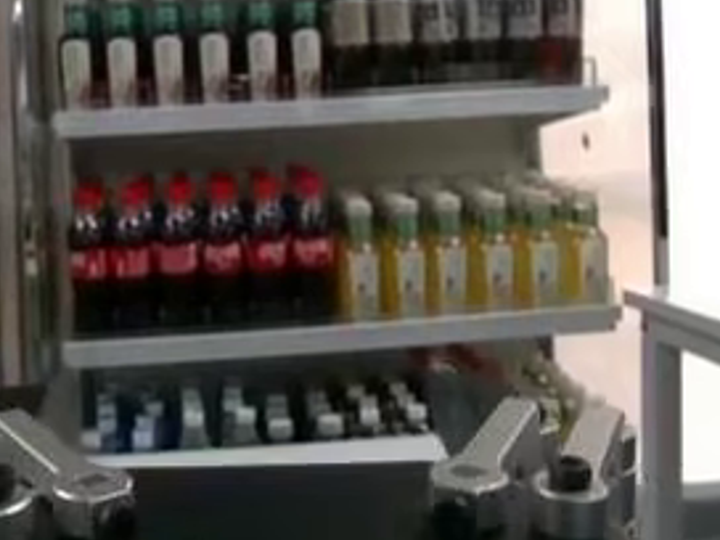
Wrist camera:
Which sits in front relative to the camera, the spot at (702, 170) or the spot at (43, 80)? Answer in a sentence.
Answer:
Depth-wise, of the spot at (702, 170) and the spot at (43, 80), the nearer is the spot at (43, 80).
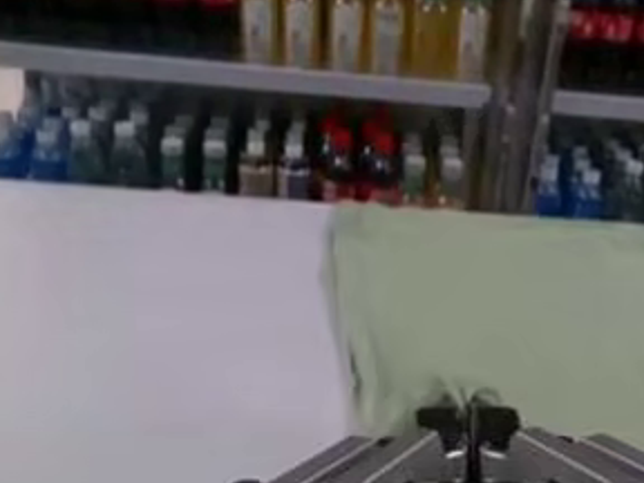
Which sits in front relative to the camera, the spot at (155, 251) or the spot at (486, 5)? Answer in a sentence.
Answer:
Depth-wise, of the spot at (155, 251) and the spot at (486, 5), the nearer is the spot at (155, 251).
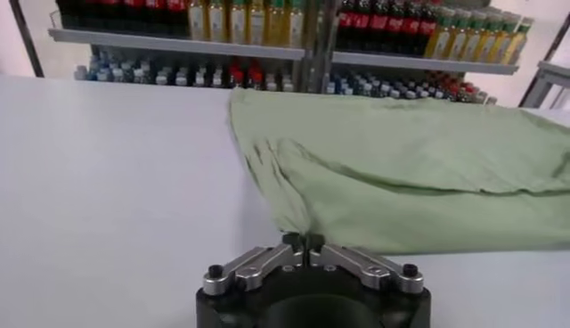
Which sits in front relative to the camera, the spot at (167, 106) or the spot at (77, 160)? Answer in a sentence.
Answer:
Depth-wise, of the spot at (167, 106) and the spot at (77, 160), the nearer is the spot at (77, 160).
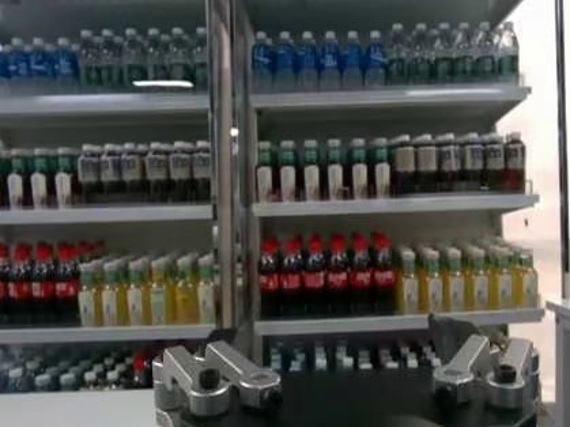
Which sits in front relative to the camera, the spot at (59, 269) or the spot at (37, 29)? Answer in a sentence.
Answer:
Depth-wise, of the spot at (59, 269) and the spot at (37, 29), the nearer is the spot at (59, 269).
